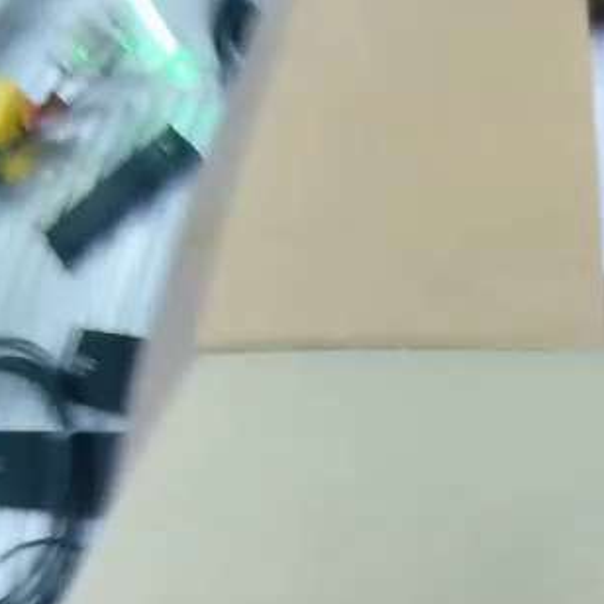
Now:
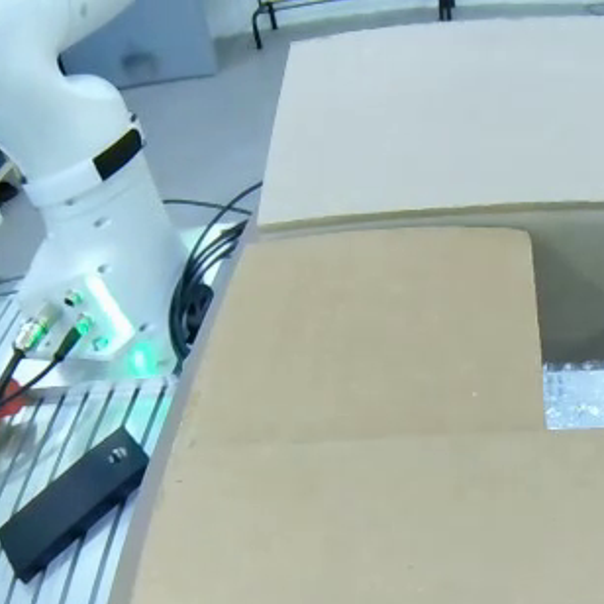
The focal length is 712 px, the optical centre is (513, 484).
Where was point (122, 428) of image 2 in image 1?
[168, 126]
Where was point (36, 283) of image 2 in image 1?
[76, 8]
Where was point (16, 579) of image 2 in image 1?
[64, 270]
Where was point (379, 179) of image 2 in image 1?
out of view
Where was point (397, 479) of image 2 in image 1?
[469, 84]
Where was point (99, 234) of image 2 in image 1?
out of view
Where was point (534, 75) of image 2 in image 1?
out of view
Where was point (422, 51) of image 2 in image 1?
out of view
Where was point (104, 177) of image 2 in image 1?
out of view
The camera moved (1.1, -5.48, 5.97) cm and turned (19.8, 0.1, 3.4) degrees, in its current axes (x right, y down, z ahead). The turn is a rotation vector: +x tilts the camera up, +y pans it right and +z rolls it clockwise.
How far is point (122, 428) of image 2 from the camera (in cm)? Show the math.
Same point in image 1: (168, 126)
Lens distortion: too large to triangulate
Depth by eye ≈ 53.7 cm
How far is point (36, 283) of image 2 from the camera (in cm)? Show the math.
Same point in image 1: (76, 8)
Lens distortion: too large to triangulate
Depth by eye ≈ 55.0 cm
